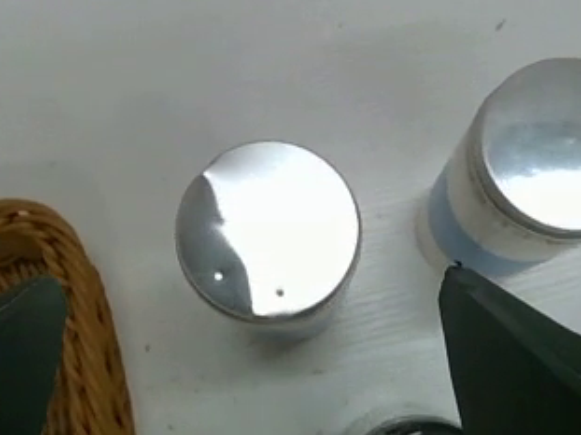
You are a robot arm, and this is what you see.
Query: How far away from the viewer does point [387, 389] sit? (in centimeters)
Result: 36.4
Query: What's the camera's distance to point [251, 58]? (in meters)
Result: 0.403
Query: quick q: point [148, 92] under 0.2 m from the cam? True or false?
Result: false
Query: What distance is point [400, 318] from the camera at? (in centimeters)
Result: 37.1
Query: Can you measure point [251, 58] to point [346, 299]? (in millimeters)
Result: 141
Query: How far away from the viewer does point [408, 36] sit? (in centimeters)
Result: 40.2
